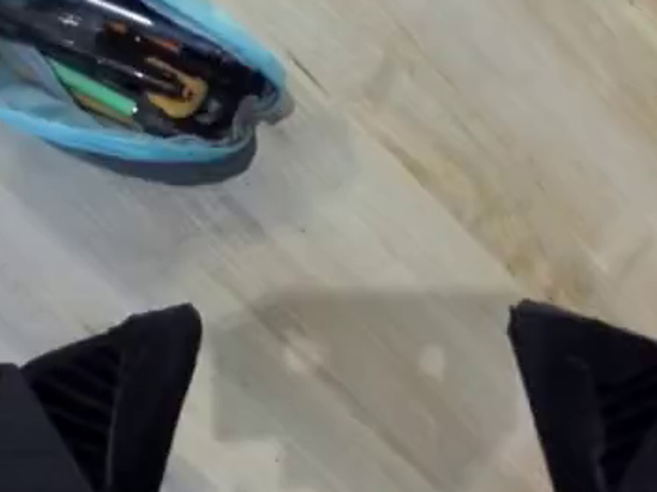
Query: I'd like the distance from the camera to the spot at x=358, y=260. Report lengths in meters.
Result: about 0.440 m
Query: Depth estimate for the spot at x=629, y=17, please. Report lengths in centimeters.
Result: about 46.3 cm
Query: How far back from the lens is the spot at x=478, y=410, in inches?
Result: about 17.4 in
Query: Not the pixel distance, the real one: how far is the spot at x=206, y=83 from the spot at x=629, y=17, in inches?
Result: about 11.3 in
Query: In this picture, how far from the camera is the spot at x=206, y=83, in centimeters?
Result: about 41.1 cm
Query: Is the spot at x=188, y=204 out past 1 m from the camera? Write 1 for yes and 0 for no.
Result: 0
